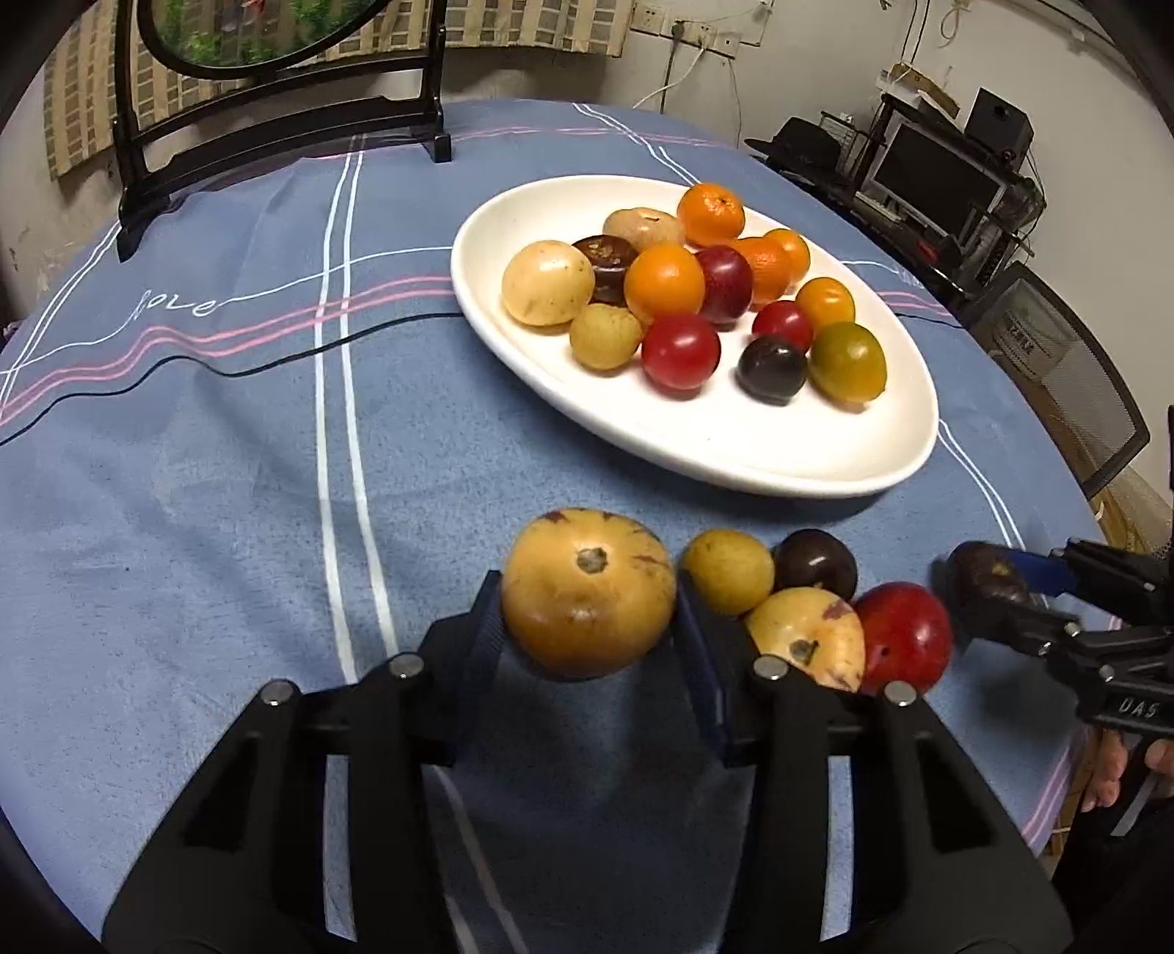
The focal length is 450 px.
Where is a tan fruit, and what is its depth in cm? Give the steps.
Position in the image: (588, 581)
Edge pixels: (502, 593), (675, 593)
Size in the image = 675 − 502 = 173 px
Real size ≈ 4.3 cm
Depth = focal length × real size ÷ size in the image = 450 × 4.3 ÷ 173 = 11.2 cm
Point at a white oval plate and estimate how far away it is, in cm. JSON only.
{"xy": [805, 448], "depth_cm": 17.7}
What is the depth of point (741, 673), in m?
0.078
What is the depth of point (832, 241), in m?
0.340
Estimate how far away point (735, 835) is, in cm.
9.0
